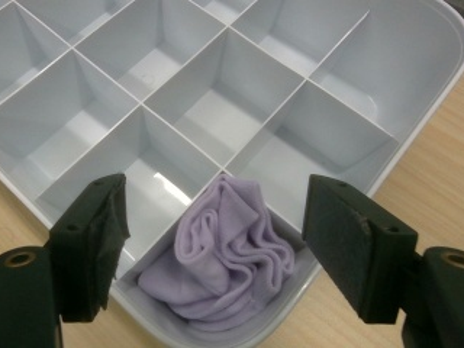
The distance from the camera to the tray at (x=173, y=92) is 205 millimetres.
The lilac cloth at (x=218, y=277) has a width of 55 millimetres.
The 3D distance between the tray at (x=173, y=92) and the lilac cloth at (x=218, y=277) comes to 118 millimetres.
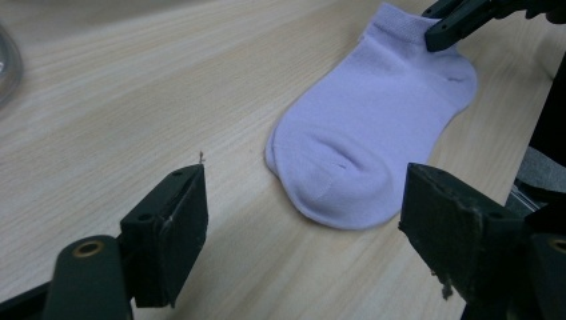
The distance from the camera to the sock at (x=362, y=126) is 180 millimetres.
The sock at (x=362, y=126) has a width of 85 millimetres.
